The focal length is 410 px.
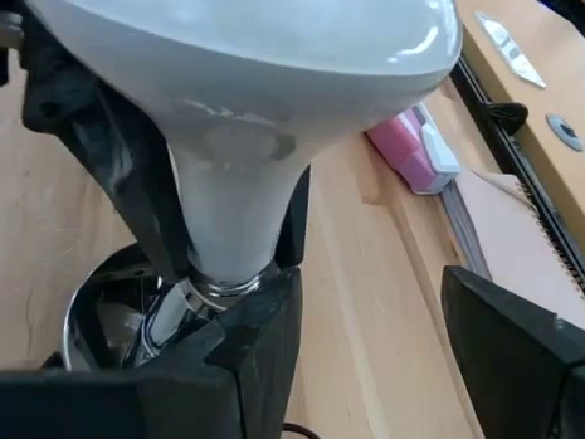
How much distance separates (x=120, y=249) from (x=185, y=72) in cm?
16.0

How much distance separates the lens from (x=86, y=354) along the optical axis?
7.18 inches

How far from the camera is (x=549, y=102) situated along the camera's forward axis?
0.591 m

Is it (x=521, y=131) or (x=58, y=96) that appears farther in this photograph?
(x=521, y=131)

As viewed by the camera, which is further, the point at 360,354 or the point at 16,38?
the point at 360,354

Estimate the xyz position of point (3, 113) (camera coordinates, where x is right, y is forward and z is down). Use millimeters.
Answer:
(-155, 235, -57)

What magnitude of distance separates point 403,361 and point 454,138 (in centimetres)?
28.6

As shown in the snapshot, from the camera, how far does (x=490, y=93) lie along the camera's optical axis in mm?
543

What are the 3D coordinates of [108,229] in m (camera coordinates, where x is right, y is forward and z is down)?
(-0.094, 0.222, 0.005)

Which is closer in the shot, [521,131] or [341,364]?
[341,364]

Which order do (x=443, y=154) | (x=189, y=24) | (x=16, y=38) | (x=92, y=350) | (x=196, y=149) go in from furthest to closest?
(x=443, y=154) > (x=92, y=350) > (x=16, y=38) > (x=196, y=149) > (x=189, y=24)

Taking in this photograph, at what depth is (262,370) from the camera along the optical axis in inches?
2.68

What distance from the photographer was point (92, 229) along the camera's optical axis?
21.9 cm

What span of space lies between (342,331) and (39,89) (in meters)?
0.189

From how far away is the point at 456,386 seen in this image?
25.5 cm

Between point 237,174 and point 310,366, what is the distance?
15.8cm

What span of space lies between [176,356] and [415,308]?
0.242 metres

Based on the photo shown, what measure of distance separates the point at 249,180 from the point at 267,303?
0.105ft

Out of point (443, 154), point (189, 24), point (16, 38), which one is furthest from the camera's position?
point (443, 154)

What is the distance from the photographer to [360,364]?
23.7 centimetres

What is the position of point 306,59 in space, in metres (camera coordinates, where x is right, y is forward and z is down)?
(0.002, 0.066, -0.026)

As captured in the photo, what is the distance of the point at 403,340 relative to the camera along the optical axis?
0.259m

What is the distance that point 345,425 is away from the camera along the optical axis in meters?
0.213
